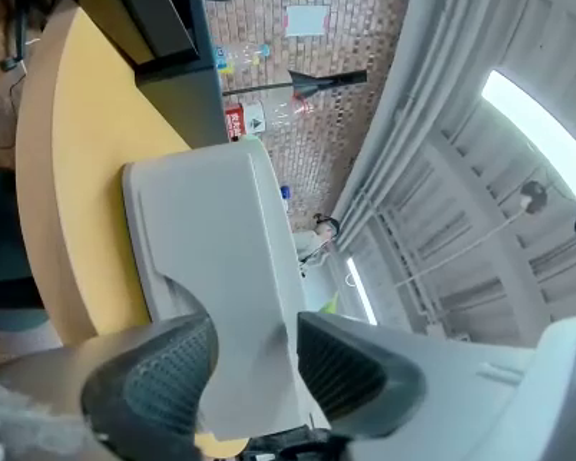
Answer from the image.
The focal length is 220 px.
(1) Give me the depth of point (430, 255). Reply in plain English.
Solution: Point (430, 255) sits 93.5 inches from the camera.
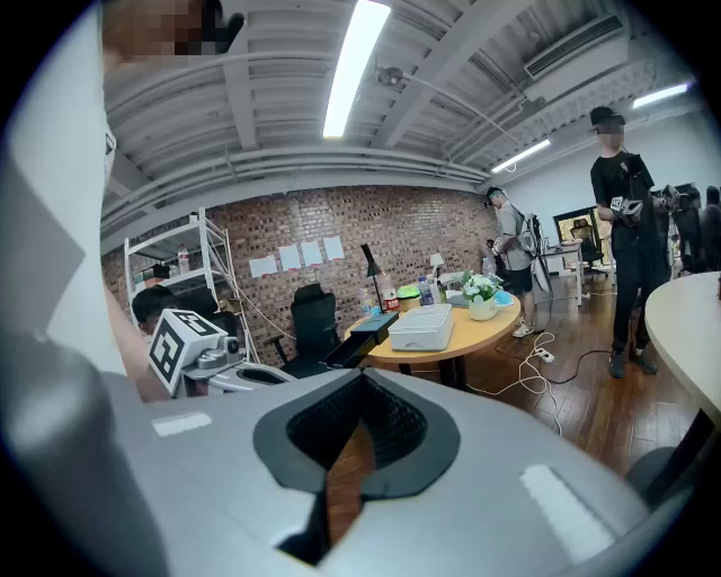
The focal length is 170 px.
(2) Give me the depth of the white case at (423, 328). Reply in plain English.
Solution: The white case at (423, 328) sits 20.4 inches from the camera.
